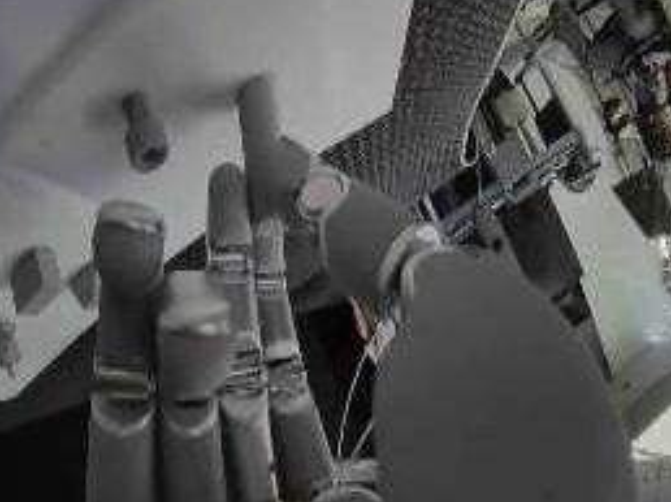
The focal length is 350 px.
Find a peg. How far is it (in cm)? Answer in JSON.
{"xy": [141, 128], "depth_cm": 9.3}
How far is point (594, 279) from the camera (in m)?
2.892
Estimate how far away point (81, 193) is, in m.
0.118
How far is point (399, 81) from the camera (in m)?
0.215
